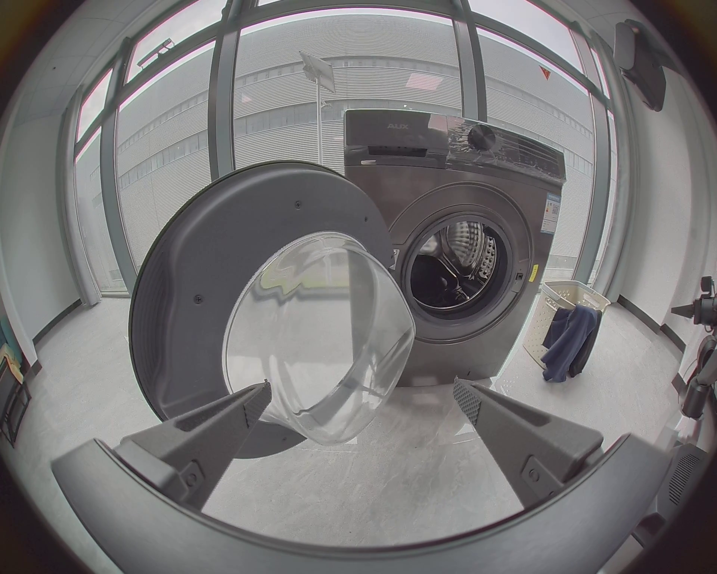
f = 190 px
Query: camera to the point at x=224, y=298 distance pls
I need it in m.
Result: 0.152 m
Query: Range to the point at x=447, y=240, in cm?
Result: 71.2 cm
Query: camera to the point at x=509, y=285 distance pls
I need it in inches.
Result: 18.7 in
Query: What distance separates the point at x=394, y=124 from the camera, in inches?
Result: 12.3 in
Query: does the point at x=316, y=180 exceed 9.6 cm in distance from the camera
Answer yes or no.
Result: Yes
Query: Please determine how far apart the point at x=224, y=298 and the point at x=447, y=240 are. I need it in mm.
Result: 757 mm
